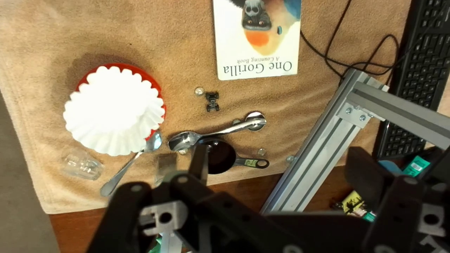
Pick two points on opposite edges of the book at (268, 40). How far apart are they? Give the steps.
Real size ≈ 16.0 cm
Edge pixels: (215, 40), (299, 40)
Apparent size = 299 - 215 = 84 px
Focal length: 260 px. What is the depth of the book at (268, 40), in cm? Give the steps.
Distance = focal length × real size / apparent size = 260 × 16.0 / 84 = 49.5 cm
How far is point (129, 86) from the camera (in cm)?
42.0
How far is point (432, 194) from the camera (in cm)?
11.4
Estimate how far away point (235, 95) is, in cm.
52.1
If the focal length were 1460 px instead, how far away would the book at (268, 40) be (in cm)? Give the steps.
Distance = focal length × real size / apparent size = 1460 × 16.0 / 84 = 278.1 cm
